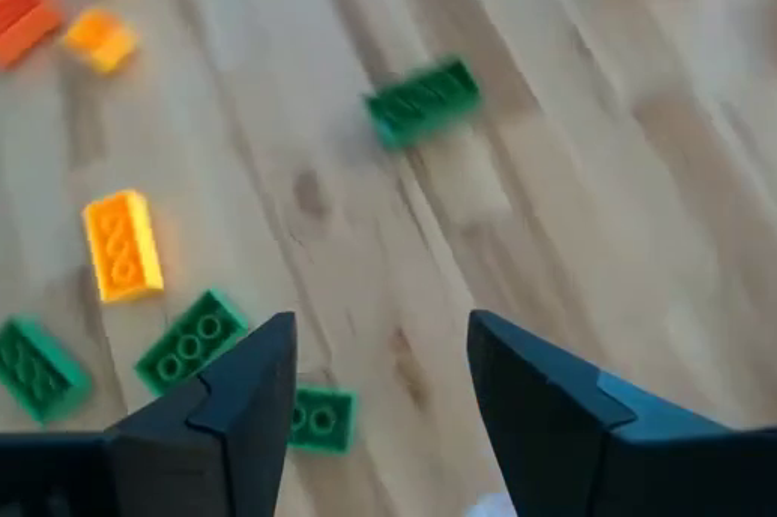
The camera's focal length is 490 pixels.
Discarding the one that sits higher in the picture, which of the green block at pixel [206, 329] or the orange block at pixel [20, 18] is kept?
the green block
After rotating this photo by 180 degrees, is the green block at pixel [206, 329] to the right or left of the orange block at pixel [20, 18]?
left
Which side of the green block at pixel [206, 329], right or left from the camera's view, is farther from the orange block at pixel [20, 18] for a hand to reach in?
right
